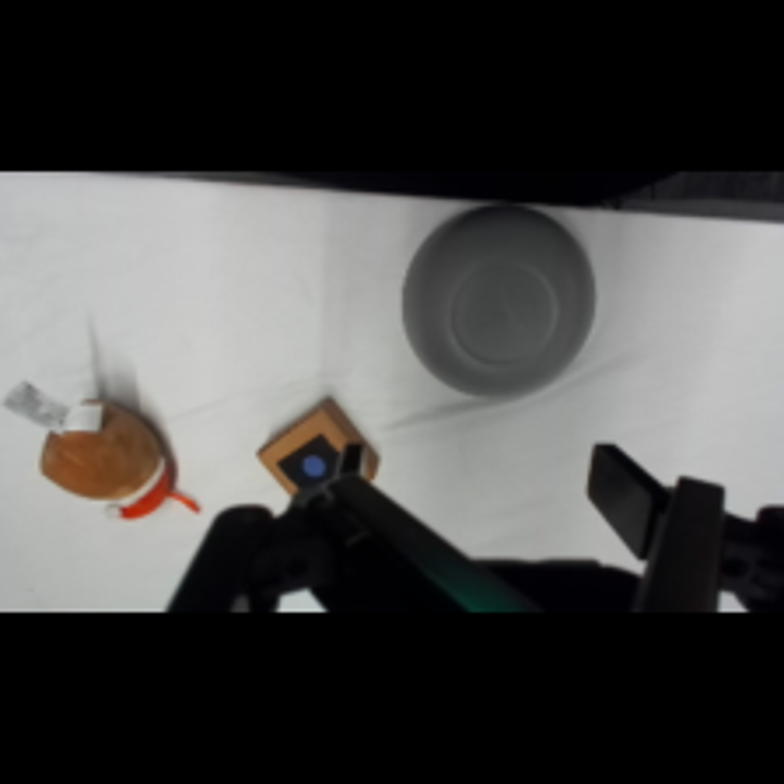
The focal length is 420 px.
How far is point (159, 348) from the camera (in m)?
0.44
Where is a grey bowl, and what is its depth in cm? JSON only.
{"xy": [498, 299], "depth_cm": 33.7}
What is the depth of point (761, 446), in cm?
40.5
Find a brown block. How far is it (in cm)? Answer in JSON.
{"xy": [327, 421], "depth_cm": 40.6}
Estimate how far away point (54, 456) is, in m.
0.39
